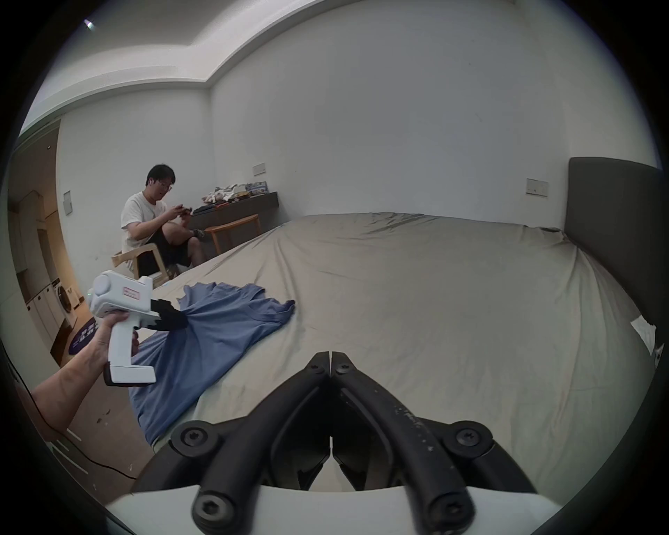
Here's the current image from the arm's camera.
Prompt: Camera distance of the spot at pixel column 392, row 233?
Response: It's about 90.2 cm away.

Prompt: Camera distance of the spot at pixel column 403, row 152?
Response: It's about 106.6 cm away.

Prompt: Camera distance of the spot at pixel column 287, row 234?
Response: It's about 112.7 cm away.

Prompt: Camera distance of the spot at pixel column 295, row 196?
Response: It's about 160.6 cm away.

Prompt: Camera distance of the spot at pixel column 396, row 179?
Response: It's about 117.1 cm away.

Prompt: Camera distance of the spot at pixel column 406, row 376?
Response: It's about 26.7 cm away.

